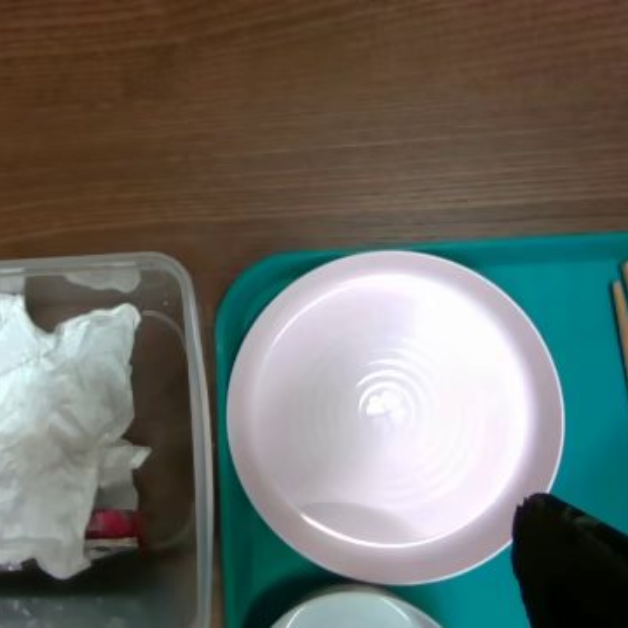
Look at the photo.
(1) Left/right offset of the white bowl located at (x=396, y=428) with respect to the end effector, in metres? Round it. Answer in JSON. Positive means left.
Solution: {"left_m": -0.09}
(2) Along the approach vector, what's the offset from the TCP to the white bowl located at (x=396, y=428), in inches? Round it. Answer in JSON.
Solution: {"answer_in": 8}
